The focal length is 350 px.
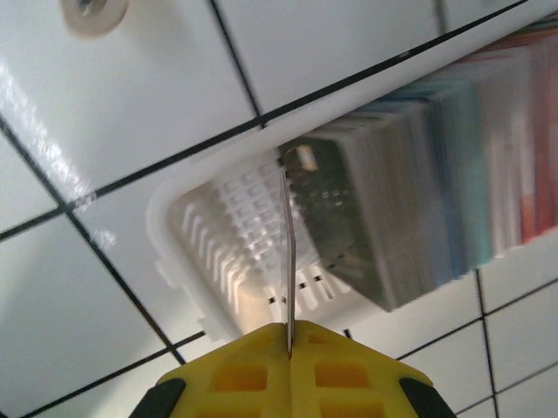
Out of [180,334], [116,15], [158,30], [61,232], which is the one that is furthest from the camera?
[180,334]

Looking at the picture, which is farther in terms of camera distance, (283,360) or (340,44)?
(340,44)

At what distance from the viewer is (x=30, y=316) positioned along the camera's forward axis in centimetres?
17.5

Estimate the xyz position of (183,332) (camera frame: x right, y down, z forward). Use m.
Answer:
(-0.055, 0.070, 0.199)

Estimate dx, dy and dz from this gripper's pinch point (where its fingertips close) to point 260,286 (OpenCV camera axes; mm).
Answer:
(-13, 8, 106)

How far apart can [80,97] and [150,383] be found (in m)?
0.17

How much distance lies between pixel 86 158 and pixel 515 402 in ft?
1.29

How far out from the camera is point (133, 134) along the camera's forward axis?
0.15 m

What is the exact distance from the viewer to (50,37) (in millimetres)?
132

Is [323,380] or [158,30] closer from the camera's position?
[323,380]

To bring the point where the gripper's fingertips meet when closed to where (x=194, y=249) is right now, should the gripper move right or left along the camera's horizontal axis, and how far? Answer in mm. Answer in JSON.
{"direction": "left", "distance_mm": 46}

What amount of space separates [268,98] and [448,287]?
177 millimetres

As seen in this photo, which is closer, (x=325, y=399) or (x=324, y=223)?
(x=325, y=399)

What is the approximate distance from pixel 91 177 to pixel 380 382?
14.8 cm

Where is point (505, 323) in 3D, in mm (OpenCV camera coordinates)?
(176, 86, 265)

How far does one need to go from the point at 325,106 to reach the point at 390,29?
0.221 feet

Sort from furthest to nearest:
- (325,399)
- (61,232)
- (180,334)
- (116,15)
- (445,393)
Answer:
(445,393) > (180,334) > (61,232) > (116,15) > (325,399)

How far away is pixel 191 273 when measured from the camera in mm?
140

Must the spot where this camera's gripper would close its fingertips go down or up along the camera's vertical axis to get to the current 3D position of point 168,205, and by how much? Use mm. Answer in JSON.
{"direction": "up", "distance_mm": 37}

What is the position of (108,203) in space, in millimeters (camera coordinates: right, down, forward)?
(-80, -4, 162)

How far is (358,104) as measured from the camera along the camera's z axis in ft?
0.42

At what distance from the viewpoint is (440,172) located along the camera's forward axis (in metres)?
0.13

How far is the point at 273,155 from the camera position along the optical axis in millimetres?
170

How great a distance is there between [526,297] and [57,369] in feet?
1.05

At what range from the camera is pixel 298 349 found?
73mm

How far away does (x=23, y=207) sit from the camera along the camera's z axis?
15.4 cm

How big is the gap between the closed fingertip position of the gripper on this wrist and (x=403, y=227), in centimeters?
6.9
